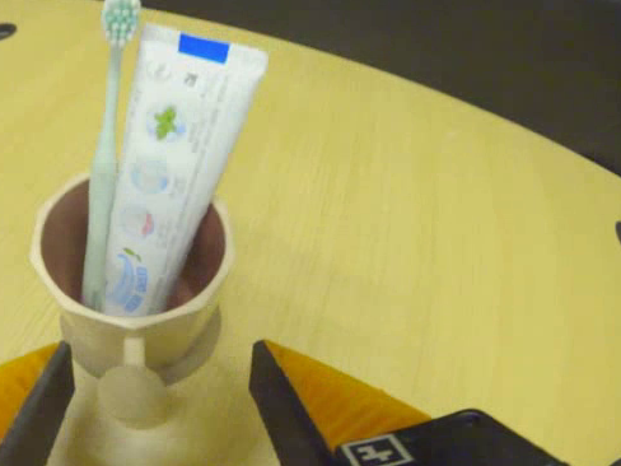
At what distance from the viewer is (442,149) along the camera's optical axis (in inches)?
17.71

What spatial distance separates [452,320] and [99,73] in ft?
1.517

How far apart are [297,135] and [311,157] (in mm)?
33

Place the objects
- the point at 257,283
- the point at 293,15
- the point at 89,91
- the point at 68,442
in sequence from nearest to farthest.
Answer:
the point at 68,442
the point at 257,283
the point at 89,91
the point at 293,15

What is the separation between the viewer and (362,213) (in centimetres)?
36.6

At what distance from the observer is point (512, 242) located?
0.401m

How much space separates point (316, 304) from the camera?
301mm

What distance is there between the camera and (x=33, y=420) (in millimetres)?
85

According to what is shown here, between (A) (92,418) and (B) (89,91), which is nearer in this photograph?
(A) (92,418)

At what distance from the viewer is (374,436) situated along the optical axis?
0.315 feet

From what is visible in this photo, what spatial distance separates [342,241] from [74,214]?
226mm

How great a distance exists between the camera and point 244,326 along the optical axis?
0.888 ft

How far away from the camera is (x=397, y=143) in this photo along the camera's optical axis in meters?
0.434

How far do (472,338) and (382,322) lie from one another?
0.092 m

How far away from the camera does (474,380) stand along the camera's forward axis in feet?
0.990

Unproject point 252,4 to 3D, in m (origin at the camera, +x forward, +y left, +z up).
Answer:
(0.423, 0.051, 0.311)

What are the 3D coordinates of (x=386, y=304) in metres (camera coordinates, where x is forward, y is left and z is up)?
(0.319, -0.063, -0.064)

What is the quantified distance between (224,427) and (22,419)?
16.3cm

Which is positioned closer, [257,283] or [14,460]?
[14,460]

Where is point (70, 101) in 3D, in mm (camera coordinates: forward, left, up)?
(347, 243, 154)

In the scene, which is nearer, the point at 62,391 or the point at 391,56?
the point at 62,391

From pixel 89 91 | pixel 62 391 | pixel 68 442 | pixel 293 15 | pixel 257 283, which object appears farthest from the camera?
pixel 293 15

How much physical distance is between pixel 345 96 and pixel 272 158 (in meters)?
0.150
